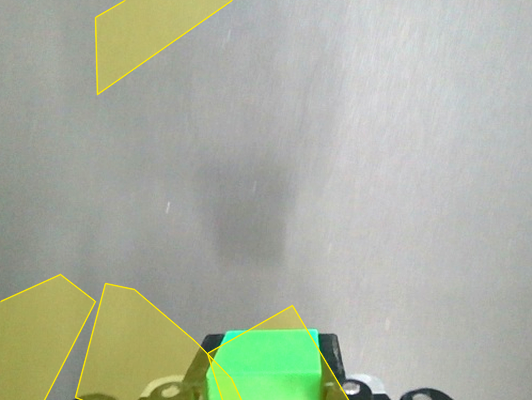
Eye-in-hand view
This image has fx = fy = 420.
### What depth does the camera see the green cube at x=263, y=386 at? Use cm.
12.0

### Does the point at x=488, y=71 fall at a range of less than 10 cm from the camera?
No

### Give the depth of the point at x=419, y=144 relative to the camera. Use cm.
21.6

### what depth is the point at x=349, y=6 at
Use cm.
21.4

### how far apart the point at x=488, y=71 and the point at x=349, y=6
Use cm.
8.1

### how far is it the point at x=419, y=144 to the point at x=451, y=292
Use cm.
8.4

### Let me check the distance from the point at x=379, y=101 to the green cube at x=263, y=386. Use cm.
15.6

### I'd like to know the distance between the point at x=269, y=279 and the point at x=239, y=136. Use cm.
7.8

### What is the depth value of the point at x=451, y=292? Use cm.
22.0

